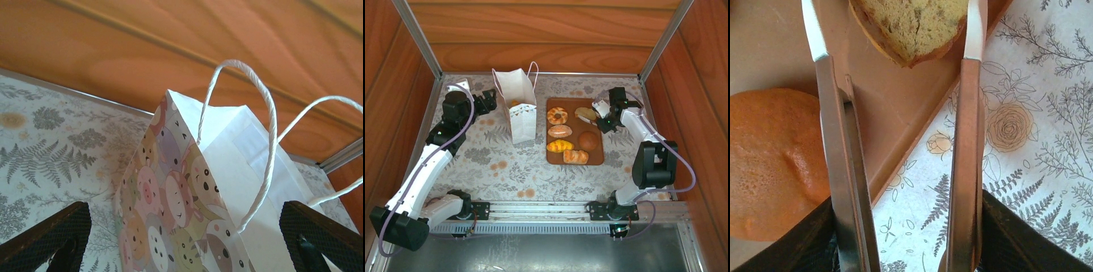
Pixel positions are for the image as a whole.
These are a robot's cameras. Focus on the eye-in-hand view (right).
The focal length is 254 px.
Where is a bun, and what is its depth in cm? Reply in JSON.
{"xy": [753, 161], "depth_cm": 12.4}
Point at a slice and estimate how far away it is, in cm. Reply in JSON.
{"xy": [909, 6], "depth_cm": 11.5}
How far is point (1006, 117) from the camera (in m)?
0.197
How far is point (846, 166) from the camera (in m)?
0.080
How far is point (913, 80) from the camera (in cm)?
17.8
